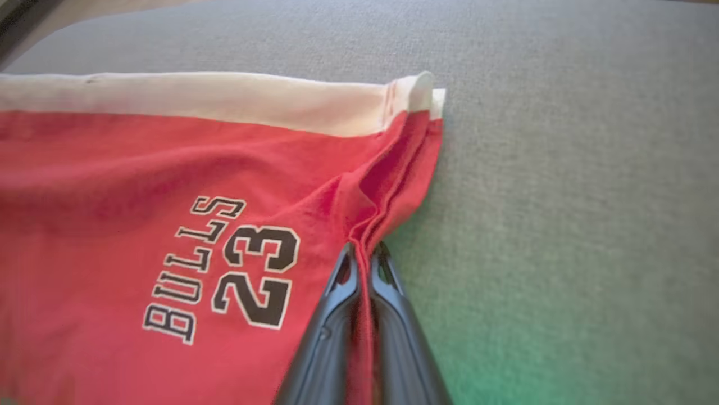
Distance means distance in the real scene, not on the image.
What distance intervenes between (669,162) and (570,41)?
91 mm

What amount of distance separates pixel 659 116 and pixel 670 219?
53 millimetres

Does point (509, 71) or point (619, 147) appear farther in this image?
point (509, 71)

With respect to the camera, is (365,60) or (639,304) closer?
(639,304)

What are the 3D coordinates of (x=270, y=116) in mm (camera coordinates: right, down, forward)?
(-51, -62, 159)

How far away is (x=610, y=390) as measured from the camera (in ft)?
0.286

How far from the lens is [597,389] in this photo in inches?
3.45

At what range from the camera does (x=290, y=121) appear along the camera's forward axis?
0.521 feet

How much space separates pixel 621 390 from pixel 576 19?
20.0 centimetres

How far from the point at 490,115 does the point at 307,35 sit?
5.17 inches

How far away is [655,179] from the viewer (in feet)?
0.345

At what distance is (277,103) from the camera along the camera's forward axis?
0.158m

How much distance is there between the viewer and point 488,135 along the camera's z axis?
13.5 centimetres

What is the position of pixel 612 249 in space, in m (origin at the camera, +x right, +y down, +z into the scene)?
(0.088, 0.009, 0.094)

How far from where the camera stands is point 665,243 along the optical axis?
0.315 feet

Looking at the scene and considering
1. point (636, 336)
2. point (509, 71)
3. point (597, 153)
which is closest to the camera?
point (636, 336)

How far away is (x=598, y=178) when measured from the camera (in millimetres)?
107

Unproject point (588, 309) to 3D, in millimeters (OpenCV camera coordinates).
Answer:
(75, 28, 89)

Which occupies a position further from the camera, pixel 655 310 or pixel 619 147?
pixel 619 147

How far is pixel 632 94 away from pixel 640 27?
6.3 centimetres

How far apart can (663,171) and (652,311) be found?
0.059 meters

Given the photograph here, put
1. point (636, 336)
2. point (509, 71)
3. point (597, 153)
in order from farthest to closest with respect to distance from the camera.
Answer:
1. point (509, 71)
2. point (597, 153)
3. point (636, 336)

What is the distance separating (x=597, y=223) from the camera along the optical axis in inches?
3.87
